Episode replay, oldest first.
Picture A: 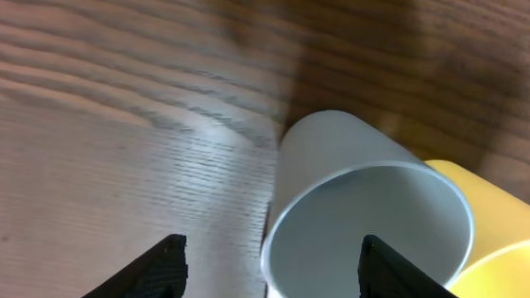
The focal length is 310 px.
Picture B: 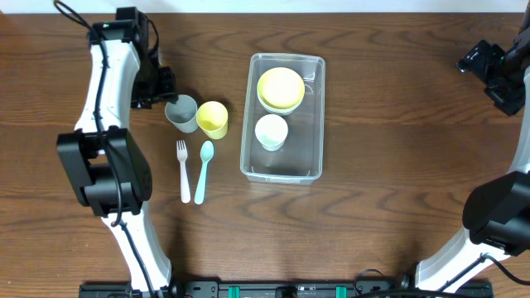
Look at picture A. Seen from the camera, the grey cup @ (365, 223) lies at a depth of 162 mm.
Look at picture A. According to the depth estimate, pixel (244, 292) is 242 mm from the camera.
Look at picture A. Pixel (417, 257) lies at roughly 135 mm from the camera.
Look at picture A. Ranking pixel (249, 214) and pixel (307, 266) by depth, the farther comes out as pixel (249, 214).
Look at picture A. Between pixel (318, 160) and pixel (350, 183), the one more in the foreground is pixel (318, 160).
